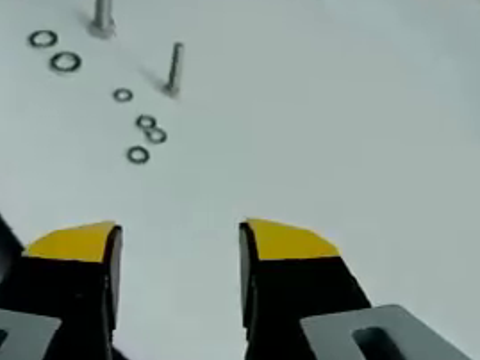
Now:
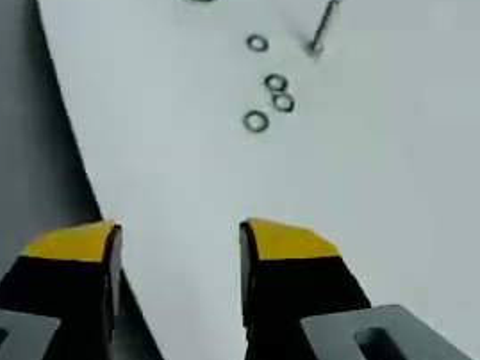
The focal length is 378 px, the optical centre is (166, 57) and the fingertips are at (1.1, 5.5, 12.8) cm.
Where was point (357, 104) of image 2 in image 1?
[220, 124]
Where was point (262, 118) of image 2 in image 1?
[143, 151]
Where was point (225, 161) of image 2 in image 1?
[120, 191]
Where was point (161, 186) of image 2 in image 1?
[73, 222]
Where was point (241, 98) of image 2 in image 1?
[119, 139]
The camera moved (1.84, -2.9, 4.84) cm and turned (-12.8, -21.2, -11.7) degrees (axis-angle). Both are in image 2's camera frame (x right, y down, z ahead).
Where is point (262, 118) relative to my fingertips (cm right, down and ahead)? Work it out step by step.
Same point in image 1: (143, 151)
Lens distortion: small
With the camera's turn undone = (143, 151) rotated by (12.8, 21.2, 11.7) degrees = (274, 74)
Shift in y = 74 - 118 = -44 px
Pixels from centre = 74 - 57 = 17 px
Depth = (focal length × move down - pixels from centre × move ahead) / shift = (378 × (-2.9) - 17 × 4.84) / (-44) = (-1096.2 - 82.28) / (-44) = -1178.48 / (-44) = 26.8 cm
Right of the camera ≈ 7.0 cm
Down from the camera ≈ 4.5 cm
From the fingertips = (right, down, depth) - fingertips = (7.0, 4.5, 26.8) - (1.1, 5.5, 12.8) = (5.9, -1.0, 14.0) cm
If I closed now, would that point be between the fingertips? no
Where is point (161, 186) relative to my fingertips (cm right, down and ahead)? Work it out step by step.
Same point in image 1: (73, 222)
Lens distortion: too large to triangulate
Estimated depth ≈ 24.4 cm
Right of the camera ≈ -0.3 cm
Down from the camera ≈ 8.7 cm
From the fingertips = (right, down, depth) - fingertips = (-0.3, 8.7, 24.4) - (1.1, 5.5, 12.8) = (-1.4, 3.2, 11.6) cm
If I closed now, would that point be between the fingertips? no
